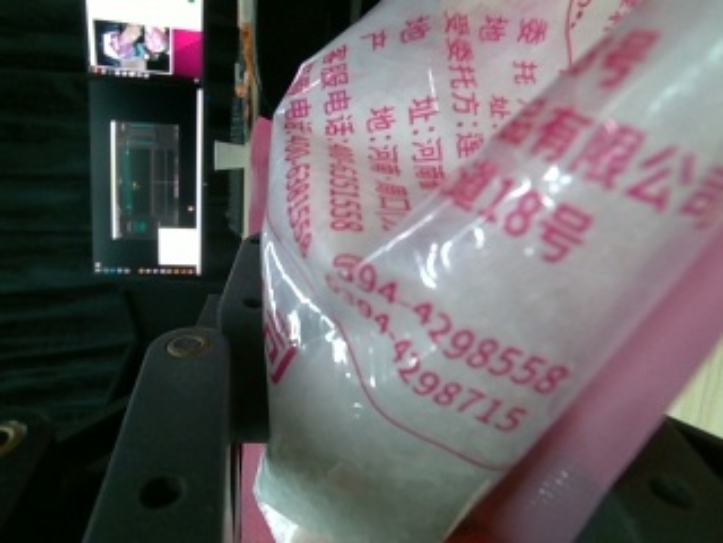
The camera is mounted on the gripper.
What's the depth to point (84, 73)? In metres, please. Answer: 1.513
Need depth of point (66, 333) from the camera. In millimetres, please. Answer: 1788
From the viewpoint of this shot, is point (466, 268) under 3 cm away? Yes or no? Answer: no
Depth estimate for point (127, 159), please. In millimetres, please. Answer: 1533
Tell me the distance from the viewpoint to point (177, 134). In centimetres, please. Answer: 154.9
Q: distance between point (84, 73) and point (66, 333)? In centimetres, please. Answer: 95.2
